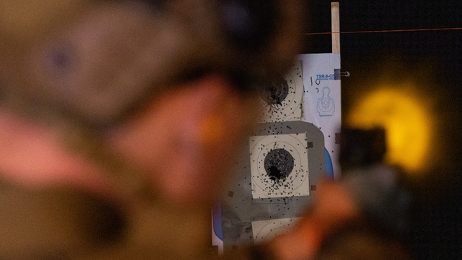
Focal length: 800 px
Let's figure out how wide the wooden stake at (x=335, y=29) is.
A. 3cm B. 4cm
B. 4cm
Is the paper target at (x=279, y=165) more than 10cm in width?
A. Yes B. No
A. Yes
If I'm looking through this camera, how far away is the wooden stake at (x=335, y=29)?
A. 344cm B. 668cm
A. 344cm
